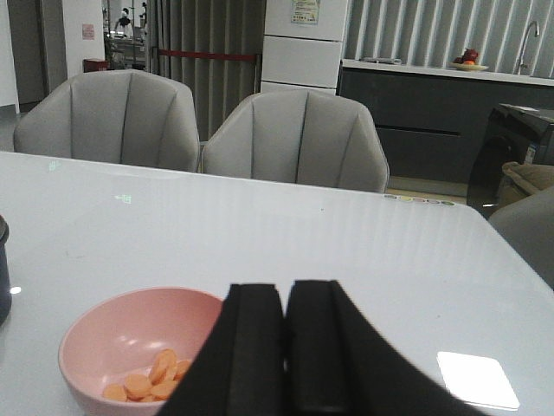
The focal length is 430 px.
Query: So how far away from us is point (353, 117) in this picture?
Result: approximately 1127 millimeters
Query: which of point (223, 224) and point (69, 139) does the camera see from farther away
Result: point (69, 139)
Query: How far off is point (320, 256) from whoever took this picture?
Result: approximately 597 millimeters
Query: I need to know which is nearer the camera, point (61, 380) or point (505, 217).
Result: point (61, 380)
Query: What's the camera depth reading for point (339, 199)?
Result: approximately 827 millimeters
